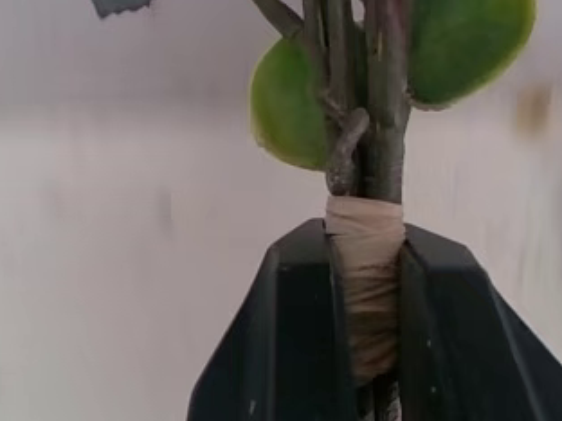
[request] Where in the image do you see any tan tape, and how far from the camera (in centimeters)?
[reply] (368, 283), 8.9 cm
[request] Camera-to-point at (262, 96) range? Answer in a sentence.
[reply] Measured from the camera, the point at (262, 96) is 11.6 cm away.
